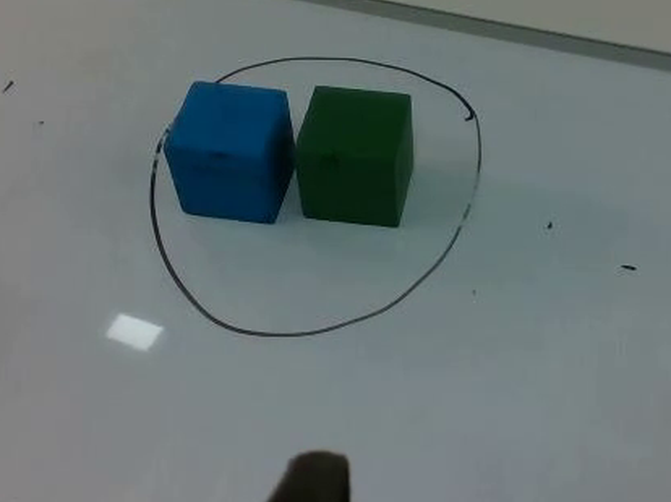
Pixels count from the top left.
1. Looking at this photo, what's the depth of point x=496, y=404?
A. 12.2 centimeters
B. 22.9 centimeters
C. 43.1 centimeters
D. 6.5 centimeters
C
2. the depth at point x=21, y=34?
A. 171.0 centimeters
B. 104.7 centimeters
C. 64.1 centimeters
C
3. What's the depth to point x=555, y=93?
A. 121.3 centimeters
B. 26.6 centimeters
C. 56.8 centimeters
C
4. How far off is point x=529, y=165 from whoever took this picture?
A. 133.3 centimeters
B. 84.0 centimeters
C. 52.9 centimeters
C
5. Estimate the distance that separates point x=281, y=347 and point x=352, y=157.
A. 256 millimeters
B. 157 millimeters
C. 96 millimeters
C
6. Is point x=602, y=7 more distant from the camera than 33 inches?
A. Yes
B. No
B
